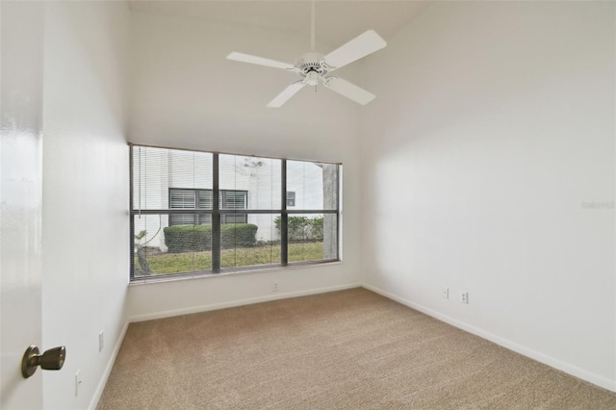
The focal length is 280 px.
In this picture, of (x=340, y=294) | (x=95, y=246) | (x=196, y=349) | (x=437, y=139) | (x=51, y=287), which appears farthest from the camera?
(x=340, y=294)

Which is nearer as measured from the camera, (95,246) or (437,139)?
(95,246)

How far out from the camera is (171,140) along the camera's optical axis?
327 centimetres

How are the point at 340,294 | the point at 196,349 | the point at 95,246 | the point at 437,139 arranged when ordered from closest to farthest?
the point at 95,246 < the point at 196,349 < the point at 437,139 < the point at 340,294

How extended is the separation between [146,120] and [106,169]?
1313 millimetres

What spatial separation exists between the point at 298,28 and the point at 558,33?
9.25ft

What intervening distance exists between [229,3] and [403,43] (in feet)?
7.30

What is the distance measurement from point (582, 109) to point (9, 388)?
3.27 metres

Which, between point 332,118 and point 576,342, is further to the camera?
point 332,118

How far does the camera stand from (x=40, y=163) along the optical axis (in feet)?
2.24

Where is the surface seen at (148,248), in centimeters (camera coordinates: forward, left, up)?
(322, 184, -51)

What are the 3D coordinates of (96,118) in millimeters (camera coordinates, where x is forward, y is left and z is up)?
(1832, 1390, 567)

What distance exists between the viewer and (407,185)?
3615 mm

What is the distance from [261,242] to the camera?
150 inches

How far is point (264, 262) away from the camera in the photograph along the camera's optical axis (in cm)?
383

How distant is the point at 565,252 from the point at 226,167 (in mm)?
3462

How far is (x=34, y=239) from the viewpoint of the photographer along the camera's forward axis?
644 mm

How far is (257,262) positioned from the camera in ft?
12.4

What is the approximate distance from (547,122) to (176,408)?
3.50m

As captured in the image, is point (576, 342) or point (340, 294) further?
point (340, 294)

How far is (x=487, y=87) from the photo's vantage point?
2.71m

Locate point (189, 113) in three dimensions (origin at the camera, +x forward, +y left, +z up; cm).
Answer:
(336, 143, 111)

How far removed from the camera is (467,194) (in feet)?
9.52
